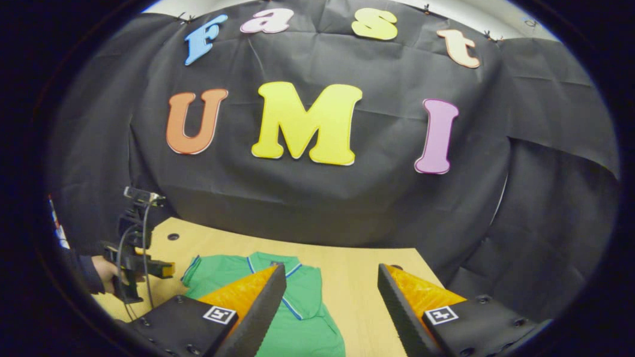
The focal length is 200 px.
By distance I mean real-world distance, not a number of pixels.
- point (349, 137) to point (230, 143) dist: 42.6cm
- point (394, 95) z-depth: 59.2cm
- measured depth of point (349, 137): 62.8cm
